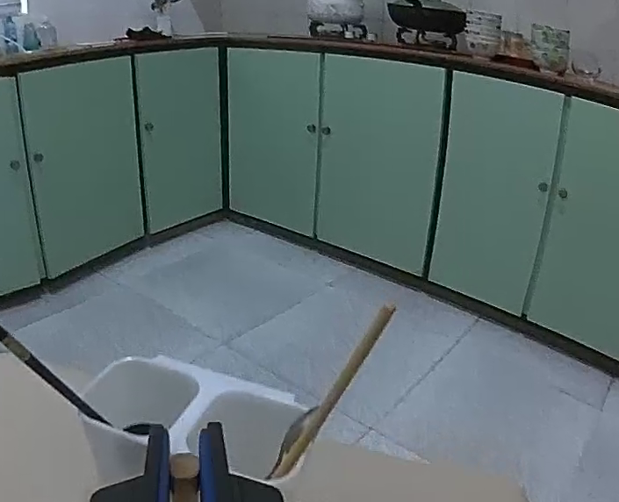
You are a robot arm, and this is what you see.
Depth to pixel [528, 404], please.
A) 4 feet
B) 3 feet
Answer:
A) 4 feet
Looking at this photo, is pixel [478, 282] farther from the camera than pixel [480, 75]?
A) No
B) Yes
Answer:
B) Yes
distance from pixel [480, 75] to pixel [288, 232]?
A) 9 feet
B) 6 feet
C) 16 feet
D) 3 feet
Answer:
D) 3 feet
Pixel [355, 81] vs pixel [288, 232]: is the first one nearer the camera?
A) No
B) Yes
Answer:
B) Yes
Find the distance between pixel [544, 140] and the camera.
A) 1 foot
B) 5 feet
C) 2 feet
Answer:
B) 5 feet
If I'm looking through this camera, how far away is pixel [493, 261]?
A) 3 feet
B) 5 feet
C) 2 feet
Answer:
B) 5 feet
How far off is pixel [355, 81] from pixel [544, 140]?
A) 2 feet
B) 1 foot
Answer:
A) 2 feet
